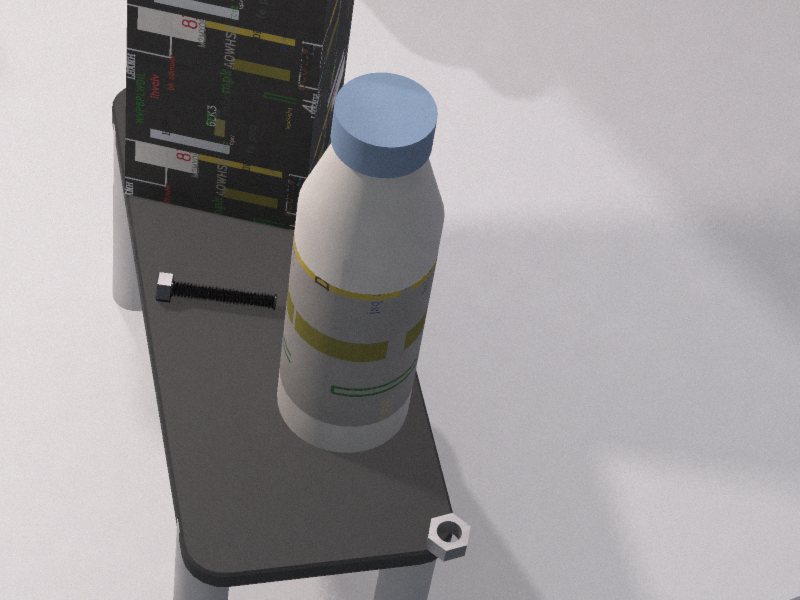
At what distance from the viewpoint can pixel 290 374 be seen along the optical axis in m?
0.682

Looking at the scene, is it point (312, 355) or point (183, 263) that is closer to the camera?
point (312, 355)

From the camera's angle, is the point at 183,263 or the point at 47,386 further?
the point at 47,386

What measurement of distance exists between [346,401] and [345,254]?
7.1 cm

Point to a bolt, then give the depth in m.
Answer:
(201, 292), 0.726 m

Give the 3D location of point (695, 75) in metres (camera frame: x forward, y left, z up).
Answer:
(0.977, -0.138, 0.105)

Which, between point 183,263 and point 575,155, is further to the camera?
point 575,155

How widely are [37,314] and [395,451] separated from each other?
0.211 meters

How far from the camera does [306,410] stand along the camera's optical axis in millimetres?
686

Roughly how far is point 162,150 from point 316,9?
0.095 metres

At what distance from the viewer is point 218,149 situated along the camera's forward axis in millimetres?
731

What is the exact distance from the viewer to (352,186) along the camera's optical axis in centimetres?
61.0

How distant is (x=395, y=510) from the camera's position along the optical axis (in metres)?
0.685

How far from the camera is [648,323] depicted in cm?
87.9

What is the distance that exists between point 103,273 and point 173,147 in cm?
14.3

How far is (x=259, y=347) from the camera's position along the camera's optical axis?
28.41 inches

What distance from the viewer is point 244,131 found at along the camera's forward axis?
2.367 feet

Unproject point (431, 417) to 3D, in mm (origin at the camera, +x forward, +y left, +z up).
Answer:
(836, -13, -47)
